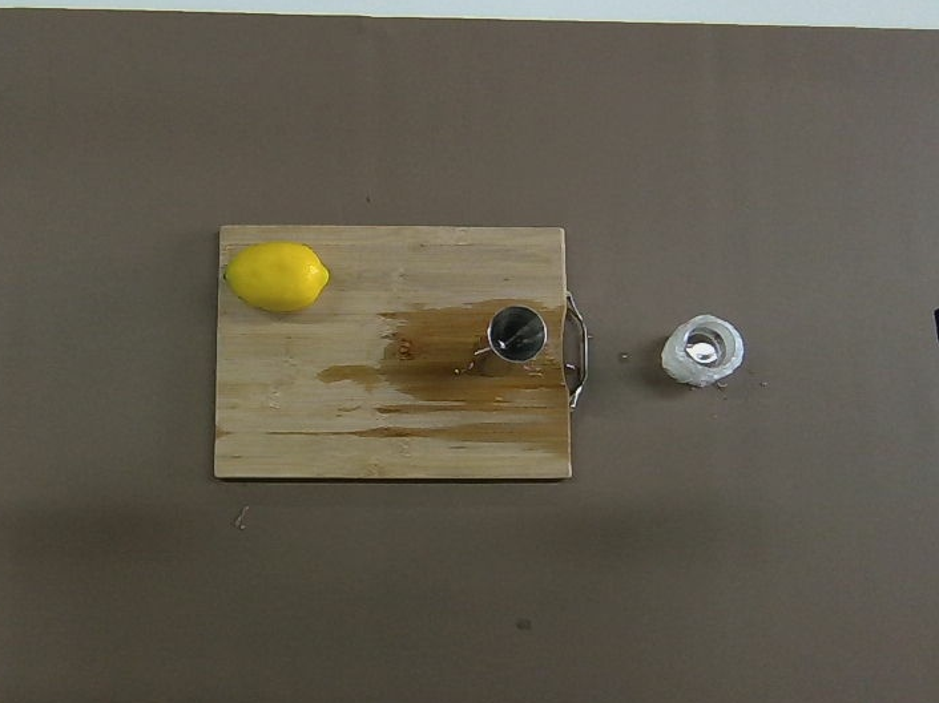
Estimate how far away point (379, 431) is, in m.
0.855
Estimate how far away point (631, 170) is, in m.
0.914
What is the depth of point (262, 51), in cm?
92.8
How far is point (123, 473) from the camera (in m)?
0.860
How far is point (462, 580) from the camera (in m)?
0.856
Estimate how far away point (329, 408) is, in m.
0.859
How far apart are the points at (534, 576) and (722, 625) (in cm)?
18.2
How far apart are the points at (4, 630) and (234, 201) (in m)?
0.461
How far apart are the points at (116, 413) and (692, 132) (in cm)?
63.8
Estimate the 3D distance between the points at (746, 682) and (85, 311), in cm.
71.9
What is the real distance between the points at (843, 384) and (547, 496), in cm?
31.0
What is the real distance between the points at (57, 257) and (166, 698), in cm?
43.3
